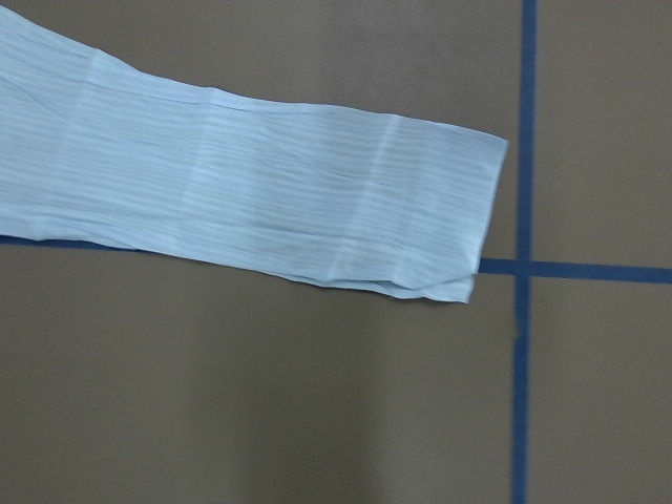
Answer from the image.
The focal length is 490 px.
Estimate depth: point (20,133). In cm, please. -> 34.7 centimeters
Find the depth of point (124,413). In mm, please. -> 322 millimeters
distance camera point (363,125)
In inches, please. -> 13.0 inches
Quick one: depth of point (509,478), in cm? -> 30.0 centimeters
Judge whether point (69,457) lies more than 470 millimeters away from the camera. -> no
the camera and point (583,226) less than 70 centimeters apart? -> yes
